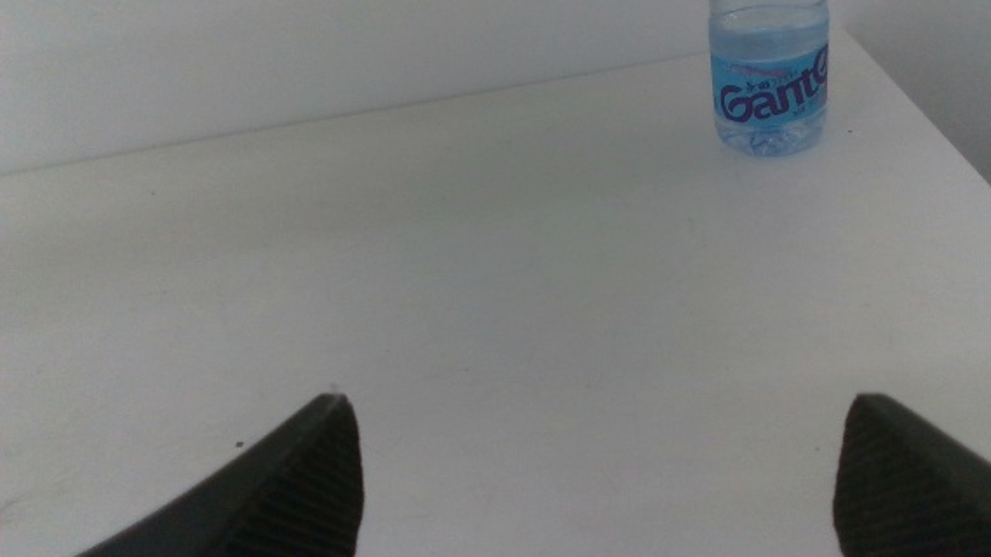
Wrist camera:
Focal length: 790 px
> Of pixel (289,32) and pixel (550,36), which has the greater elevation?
Pixel (289,32)
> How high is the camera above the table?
Roughly 238 mm
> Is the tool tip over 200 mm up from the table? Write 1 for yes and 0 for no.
0
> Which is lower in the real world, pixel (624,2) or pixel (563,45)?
Pixel (563,45)
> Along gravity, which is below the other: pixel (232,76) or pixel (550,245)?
Pixel (550,245)
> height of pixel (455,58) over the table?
Roughly 25 mm
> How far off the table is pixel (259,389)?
Roughly 0 mm
